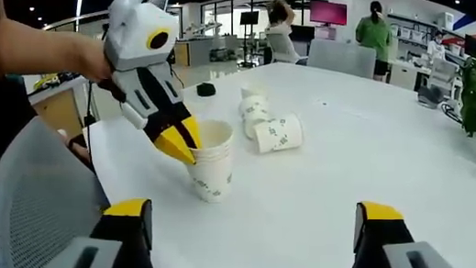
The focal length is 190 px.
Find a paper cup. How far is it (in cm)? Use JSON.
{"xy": [281, 133], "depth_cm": 33.9}
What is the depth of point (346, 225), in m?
0.203
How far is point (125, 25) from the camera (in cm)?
15.3
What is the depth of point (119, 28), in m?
0.154
